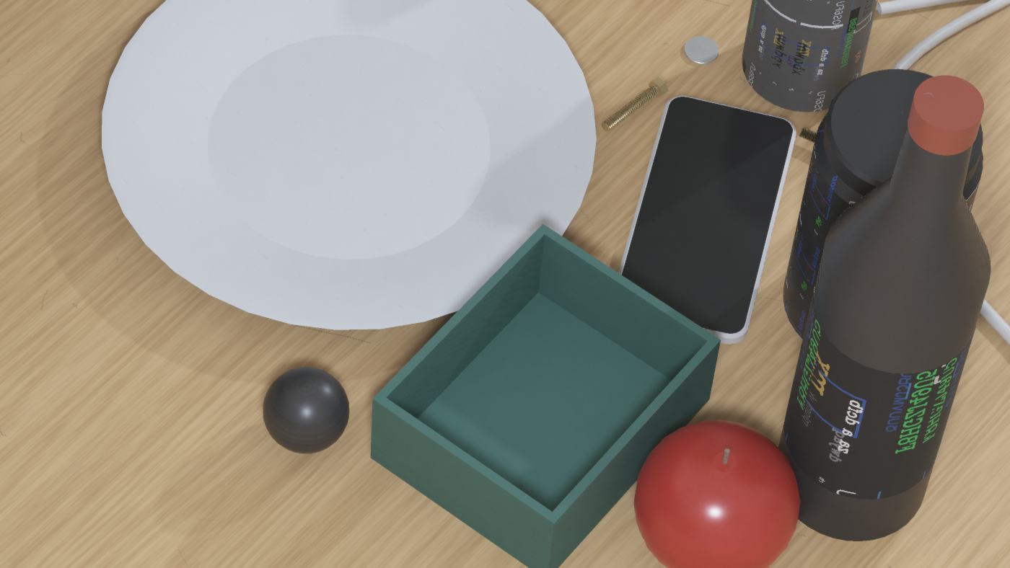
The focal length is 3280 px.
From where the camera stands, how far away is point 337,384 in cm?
160.8

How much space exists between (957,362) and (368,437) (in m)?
0.307

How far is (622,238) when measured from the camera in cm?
171.0

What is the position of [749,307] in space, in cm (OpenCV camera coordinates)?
(12.5, 1.2, 167.9)

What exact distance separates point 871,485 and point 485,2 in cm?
37.4

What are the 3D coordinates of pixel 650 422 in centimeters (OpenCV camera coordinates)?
(7.0, 6.7, 158.7)

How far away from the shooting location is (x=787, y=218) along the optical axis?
5.654ft

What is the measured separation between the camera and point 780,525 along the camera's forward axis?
1.552m

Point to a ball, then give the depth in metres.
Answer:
(306, 410), 1.592 metres

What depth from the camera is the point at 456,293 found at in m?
1.664

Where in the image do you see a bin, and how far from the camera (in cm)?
(542, 399), 164.6 cm

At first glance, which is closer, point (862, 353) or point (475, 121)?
point (862, 353)

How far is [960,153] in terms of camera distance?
4.580 ft

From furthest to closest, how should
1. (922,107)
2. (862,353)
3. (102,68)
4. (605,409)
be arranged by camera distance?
(102,68) → (605,409) → (862,353) → (922,107)

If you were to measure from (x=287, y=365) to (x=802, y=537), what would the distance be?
10.73 inches

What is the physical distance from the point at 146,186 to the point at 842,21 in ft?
1.216

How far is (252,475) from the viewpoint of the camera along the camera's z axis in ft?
5.300

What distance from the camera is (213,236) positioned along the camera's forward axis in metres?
1.684

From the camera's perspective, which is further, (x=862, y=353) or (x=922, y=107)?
(x=862, y=353)
